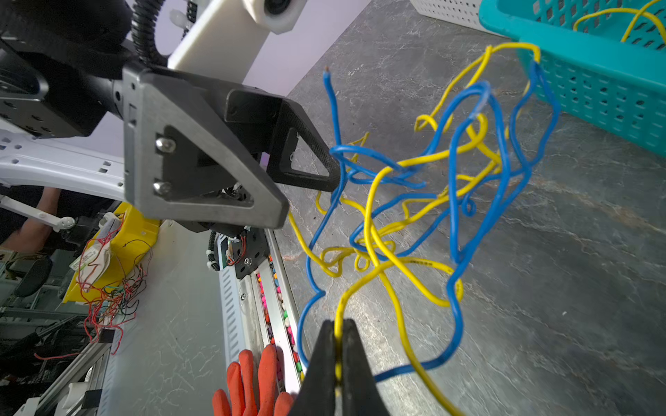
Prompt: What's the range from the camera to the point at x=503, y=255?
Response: Estimated at 20.3 cm.

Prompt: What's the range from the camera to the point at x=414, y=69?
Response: Estimated at 36.1 cm.

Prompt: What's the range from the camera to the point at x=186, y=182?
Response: Estimated at 12.5 cm.

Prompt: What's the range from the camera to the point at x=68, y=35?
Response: Estimated at 12.6 cm.

